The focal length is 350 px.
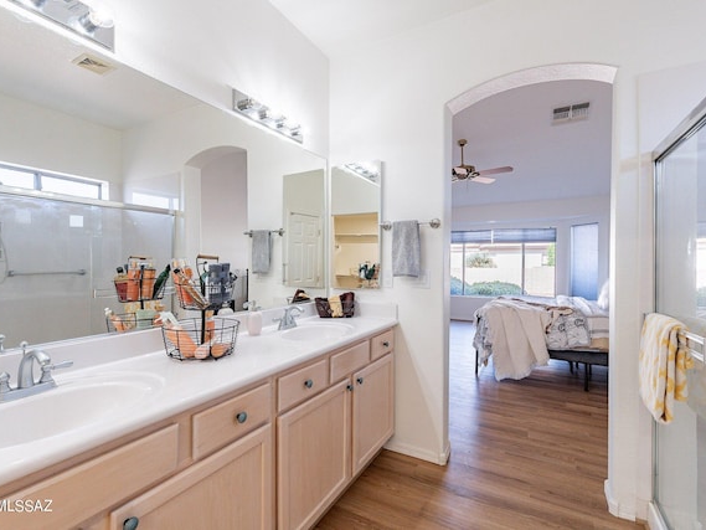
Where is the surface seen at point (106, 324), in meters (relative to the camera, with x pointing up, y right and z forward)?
(-0.23, -0.97, 1.35)

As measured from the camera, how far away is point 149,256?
1513mm

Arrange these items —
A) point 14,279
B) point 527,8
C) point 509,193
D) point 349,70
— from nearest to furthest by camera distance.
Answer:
1. point 14,279
2. point 527,8
3. point 349,70
4. point 509,193

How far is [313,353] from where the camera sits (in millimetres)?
1542

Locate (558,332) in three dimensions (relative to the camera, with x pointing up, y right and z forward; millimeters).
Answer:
(-686, 2100, 3674)

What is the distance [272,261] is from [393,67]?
1564mm

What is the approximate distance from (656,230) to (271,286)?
2090 mm

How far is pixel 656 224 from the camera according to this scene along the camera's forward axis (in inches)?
69.1

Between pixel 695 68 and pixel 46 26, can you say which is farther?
pixel 695 68

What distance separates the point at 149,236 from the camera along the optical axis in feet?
4.99

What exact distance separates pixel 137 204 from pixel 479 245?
7.67 m

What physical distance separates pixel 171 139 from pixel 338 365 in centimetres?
134

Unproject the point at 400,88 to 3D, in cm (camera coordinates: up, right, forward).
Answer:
(119, 32, 240)

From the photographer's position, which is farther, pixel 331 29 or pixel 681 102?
pixel 331 29

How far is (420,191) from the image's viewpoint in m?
2.33

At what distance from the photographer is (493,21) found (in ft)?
6.97

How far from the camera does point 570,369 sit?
13.8ft

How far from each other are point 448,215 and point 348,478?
169cm

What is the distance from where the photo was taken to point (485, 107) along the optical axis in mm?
3262

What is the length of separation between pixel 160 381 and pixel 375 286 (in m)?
1.60

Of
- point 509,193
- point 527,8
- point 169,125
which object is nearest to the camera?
point 169,125

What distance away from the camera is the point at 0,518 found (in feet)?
2.10

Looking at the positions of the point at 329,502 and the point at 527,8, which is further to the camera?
the point at 527,8
